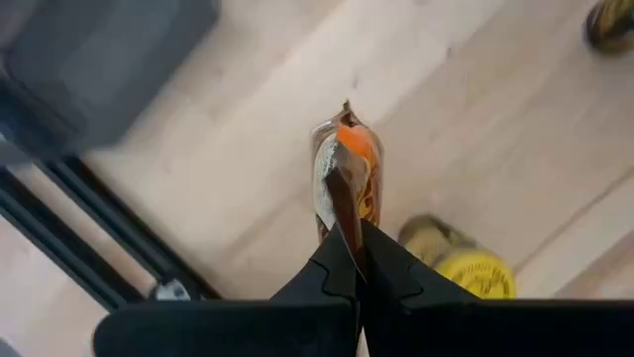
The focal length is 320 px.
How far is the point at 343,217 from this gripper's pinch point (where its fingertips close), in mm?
29

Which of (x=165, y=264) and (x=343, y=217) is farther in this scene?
(x=165, y=264)

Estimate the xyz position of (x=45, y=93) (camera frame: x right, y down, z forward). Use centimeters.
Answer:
(-24.0, -7.7, 27.8)

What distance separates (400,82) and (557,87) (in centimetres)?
13.7

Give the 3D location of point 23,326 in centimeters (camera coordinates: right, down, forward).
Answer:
(-28.1, 13.7, 30.3)

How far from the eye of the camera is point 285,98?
0.279 meters

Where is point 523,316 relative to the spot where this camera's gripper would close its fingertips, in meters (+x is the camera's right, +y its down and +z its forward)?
(0.012, -0.004, -0.075)

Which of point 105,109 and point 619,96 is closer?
point 105,109

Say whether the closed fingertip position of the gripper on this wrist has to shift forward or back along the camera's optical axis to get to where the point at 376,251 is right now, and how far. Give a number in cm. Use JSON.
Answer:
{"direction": "back", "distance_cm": 3.1}

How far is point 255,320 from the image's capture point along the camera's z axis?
0.035 metres

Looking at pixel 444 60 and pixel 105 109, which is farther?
pixel 444 60

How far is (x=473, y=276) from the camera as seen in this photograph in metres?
0.186

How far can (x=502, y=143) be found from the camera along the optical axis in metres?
0.283

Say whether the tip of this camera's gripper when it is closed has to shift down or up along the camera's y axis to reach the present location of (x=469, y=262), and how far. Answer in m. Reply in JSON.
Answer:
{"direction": "down", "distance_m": 0.028}

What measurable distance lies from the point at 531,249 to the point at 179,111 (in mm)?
343

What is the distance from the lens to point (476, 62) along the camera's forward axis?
0.274 metres

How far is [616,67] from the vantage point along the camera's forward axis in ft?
0.897

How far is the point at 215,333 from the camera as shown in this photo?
0.035m

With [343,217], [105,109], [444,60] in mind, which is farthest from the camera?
[444,60]

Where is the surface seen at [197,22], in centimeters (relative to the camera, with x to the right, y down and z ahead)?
(-9.5, -12.5, 24.9)

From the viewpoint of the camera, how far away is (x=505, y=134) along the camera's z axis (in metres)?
0.282

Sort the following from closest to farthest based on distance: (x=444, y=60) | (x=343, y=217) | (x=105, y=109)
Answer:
(x=343, y=217)
(x=105, y=109)
(x=444, y=60)

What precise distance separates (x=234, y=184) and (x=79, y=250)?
147 mm

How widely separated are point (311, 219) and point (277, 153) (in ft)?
0.220

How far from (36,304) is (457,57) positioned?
0.444 meters

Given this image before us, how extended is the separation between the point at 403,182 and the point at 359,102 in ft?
0.267

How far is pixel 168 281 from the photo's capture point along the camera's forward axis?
27.9 cm
